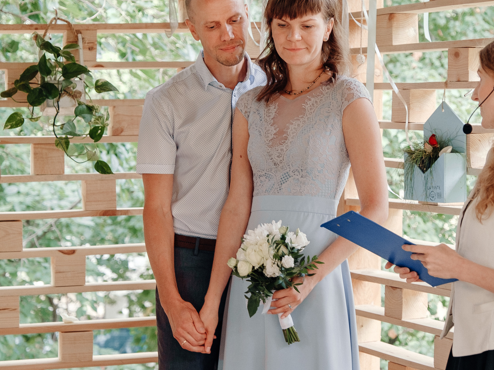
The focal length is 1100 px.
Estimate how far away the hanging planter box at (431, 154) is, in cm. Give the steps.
Endpoints: (443, 102), (444, 203)
Physical span ≈ 29.3 cm
Span in the image = √((444 − 443)² + (203 − 102)²) = 101 px
Depth = focal length × physical span ÷ span in the image = 1100 × 29.3 ÷ 101 = 319.1 cm
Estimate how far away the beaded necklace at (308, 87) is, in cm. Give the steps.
Endpoints: (285, 92), (326, 69)
Physical span ≈ 12.3 cm
Span in the image = √((326 − 285)² + (92 − 69)²) = 47 px
Depth = focal length × physical span ÷ span in the image = 1100 × 12.3 ÷ 47 = 287.9 cm
